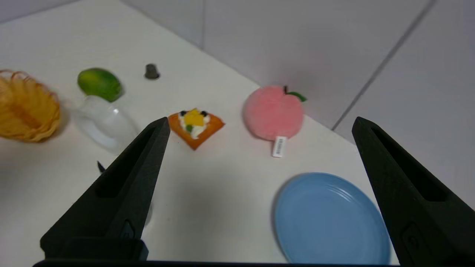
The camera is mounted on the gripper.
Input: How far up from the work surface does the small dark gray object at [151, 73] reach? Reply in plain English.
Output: It's 3.4 centimetres tall.
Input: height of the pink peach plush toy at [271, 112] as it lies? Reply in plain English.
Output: Its top is 6.8 centimetres up.
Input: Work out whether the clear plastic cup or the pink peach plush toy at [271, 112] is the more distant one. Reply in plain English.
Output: The pink peach plush toy is more distant.
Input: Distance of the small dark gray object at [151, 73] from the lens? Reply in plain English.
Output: About 55.2 centimetres from the camera.
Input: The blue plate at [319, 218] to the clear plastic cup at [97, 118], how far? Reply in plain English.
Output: Just about 40.6 centimetres.
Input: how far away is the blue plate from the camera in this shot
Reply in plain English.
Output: Depth: 43.0 centimetres.
